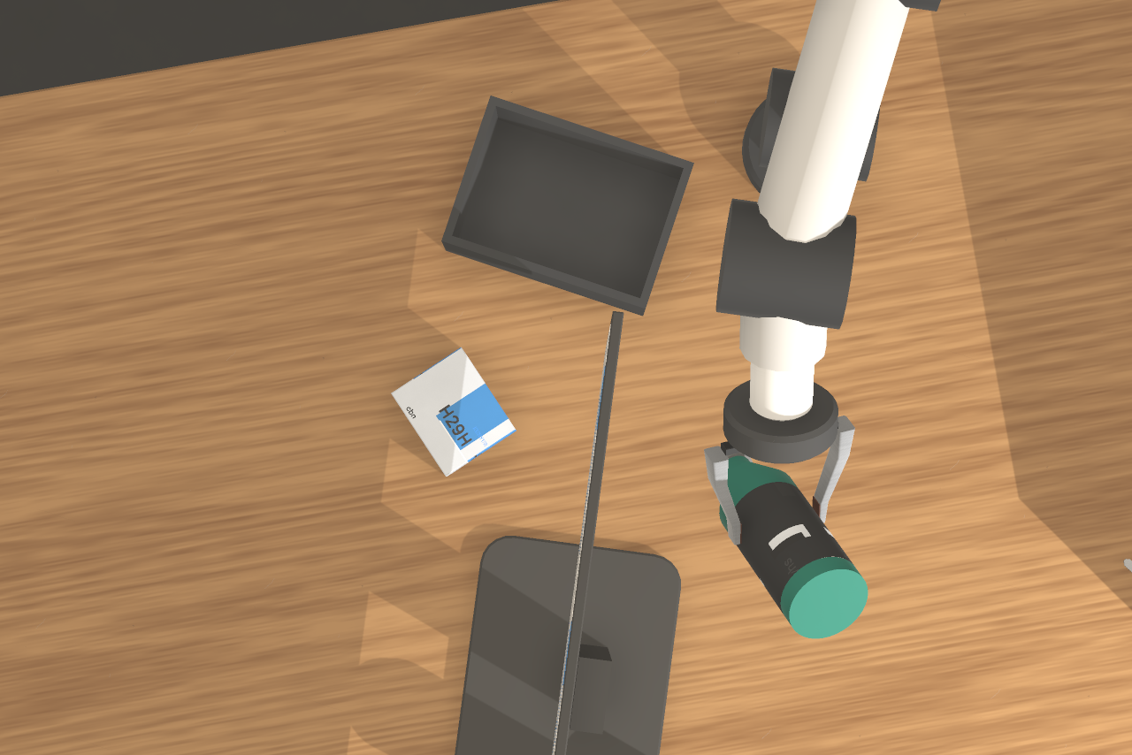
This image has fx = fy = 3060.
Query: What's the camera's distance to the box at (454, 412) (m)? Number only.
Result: 2.56
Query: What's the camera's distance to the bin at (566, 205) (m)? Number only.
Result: 2.59
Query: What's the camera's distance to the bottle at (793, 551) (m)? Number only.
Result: 2.19
